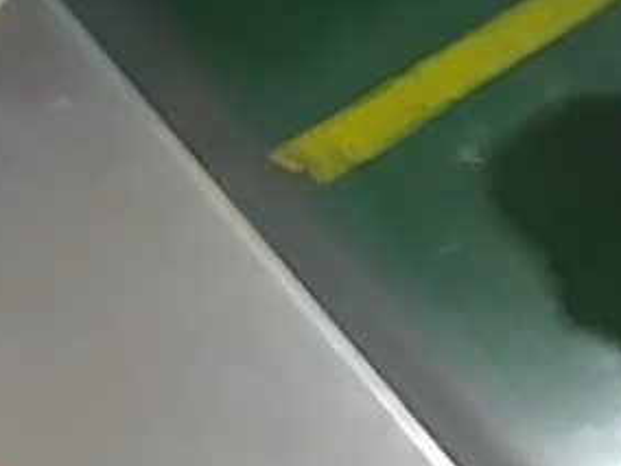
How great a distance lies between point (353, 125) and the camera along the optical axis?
2.210 feet

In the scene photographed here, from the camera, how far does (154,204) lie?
59.6 cm

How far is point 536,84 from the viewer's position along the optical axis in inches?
27.34

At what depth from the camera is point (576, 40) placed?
712mm

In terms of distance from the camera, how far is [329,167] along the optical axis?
660 millimetres

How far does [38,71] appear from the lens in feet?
2.078

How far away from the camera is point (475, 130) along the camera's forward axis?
2.230ft
